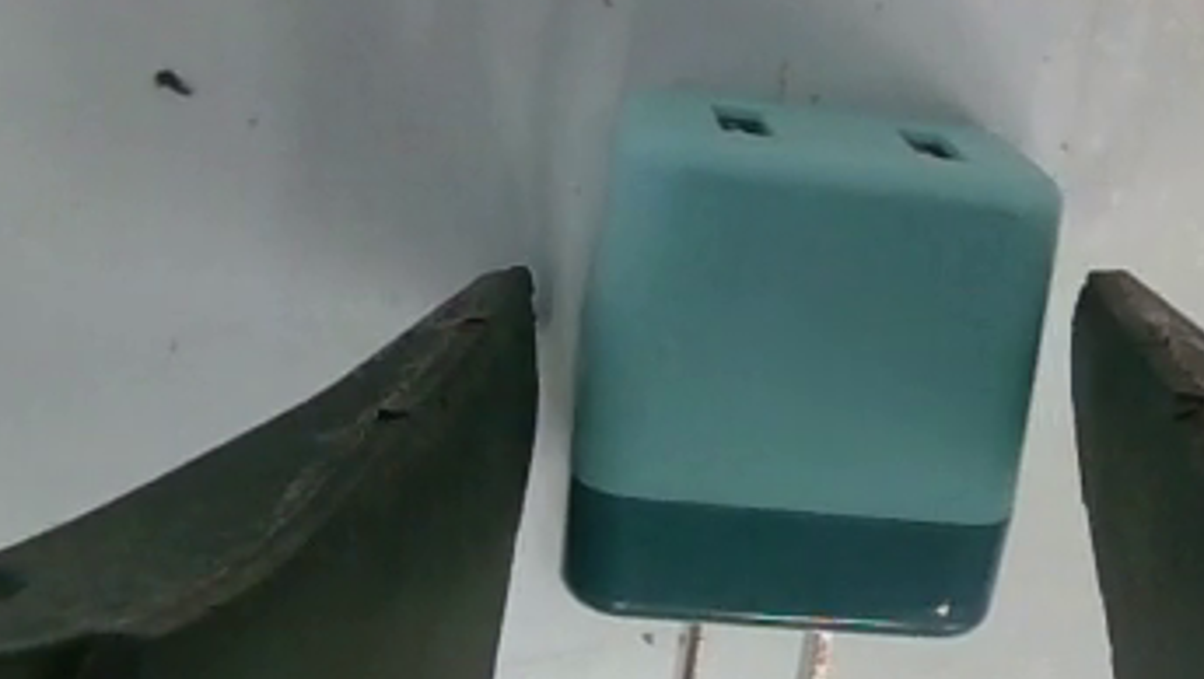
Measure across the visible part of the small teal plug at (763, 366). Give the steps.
Physical size ≈ 3.9 cm
Edges: (583, 341), (1027, 403)
Apparent size = √((1027 - 583)² + (403 - 341)²) = 448 px
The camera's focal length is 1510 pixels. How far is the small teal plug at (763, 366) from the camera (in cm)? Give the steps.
Distance = focal length · physical size / apparent size = 1510 · 3.9 / 448 = 13.1 cm
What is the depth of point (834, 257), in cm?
12.8
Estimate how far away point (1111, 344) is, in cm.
12.5
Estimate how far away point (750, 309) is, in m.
0.13
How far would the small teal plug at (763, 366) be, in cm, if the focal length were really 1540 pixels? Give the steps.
Distance = focal length · physical size / apparent size = 1540 · 3.9 / 448 = 13.4 cm
